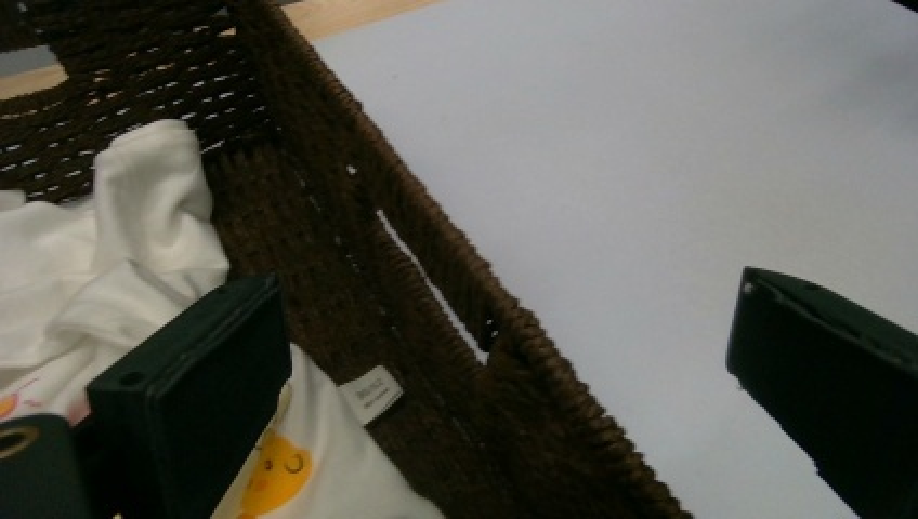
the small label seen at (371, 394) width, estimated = 2.2 centimetres
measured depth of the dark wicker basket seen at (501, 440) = 17.0 centimetres
